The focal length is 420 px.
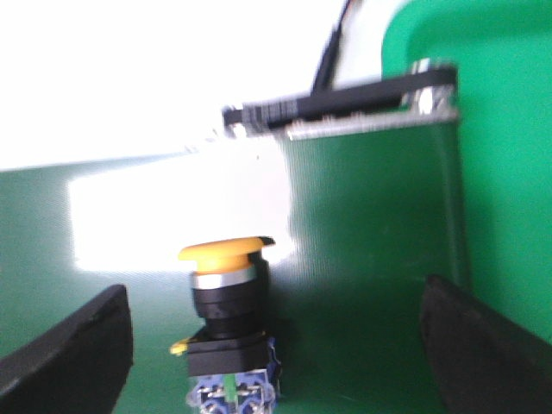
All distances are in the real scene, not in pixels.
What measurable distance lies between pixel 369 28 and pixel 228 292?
0.193m

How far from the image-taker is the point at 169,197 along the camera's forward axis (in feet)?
0.697

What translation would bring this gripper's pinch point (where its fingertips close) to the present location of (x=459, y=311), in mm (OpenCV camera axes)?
(38, -7, -23)

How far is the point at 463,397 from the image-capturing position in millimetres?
94

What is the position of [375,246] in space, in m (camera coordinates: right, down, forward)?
(0.048, 0.023, 0.199)

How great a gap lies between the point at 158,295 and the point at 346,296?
9.1 centimetres

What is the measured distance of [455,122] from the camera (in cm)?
20.0

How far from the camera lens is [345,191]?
203 mm

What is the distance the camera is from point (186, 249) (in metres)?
0.198

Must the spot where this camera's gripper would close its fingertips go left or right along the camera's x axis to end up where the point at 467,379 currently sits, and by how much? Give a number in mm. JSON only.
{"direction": "right", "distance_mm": 39}

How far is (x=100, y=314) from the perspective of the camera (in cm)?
9.5

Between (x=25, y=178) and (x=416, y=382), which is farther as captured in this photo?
(x=25, y=178)

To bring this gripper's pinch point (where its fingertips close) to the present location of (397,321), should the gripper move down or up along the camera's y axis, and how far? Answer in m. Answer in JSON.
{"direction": "down", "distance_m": 0.025}

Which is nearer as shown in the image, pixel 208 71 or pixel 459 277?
pixel 459 277

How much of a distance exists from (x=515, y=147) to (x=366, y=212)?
0.124 meters

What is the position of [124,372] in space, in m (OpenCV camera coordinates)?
(-0.037, 0.044, 0.106)

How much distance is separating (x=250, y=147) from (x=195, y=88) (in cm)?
10.2

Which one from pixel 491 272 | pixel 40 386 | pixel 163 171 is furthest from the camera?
pixel 491 272

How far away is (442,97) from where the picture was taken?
0.653 feet

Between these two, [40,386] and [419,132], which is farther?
[419,132]

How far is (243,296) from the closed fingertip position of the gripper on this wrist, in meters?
0.071

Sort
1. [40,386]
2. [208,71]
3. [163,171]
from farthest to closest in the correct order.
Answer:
[208,71], [163,171], [40,386]

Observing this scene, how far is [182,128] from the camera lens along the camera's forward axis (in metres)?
0.287

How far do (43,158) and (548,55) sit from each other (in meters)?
0.334

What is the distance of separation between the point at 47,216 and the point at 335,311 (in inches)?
6.00

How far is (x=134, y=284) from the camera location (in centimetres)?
21.2

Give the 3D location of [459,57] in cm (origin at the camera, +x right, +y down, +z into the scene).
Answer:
(11.5, -8.6, 26.4)
